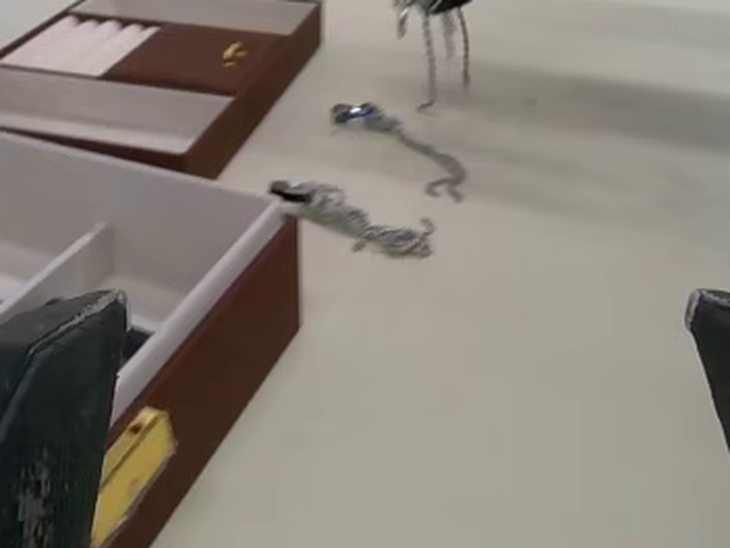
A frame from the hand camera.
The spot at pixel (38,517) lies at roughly 74 mm from the camera.
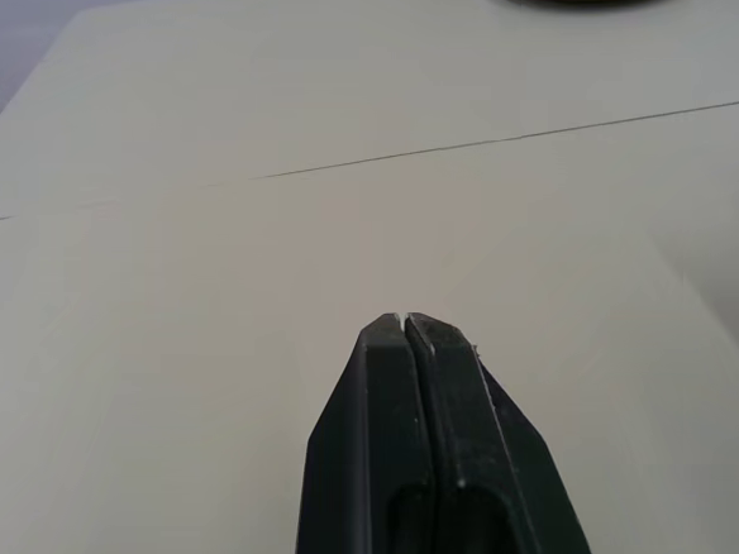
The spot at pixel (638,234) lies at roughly 238 mm from the camera.
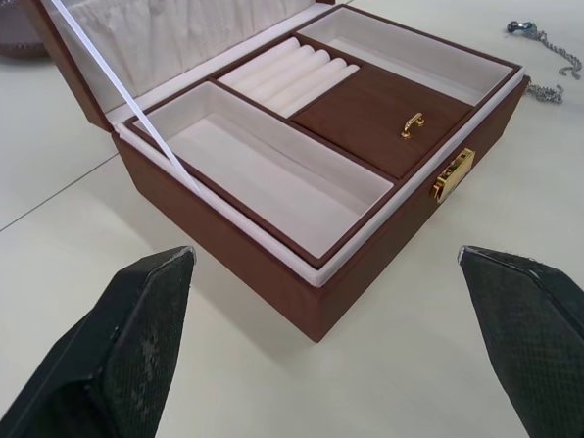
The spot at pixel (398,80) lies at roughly 247 mm from the camera.
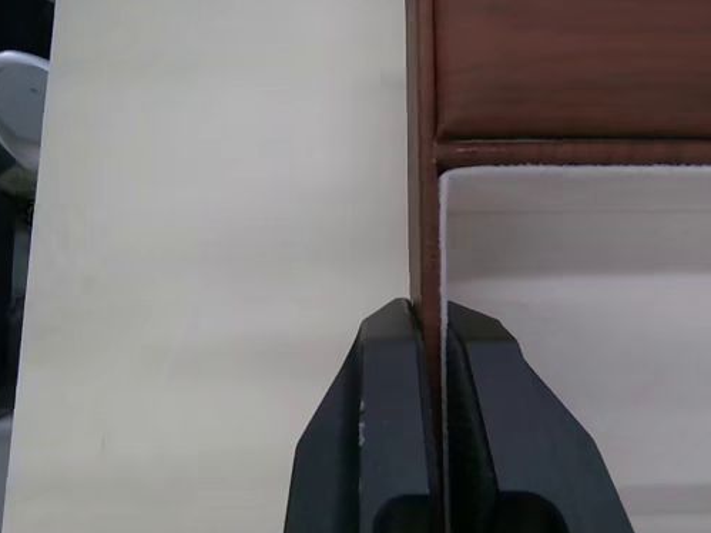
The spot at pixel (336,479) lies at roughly 62 mm from the camera.
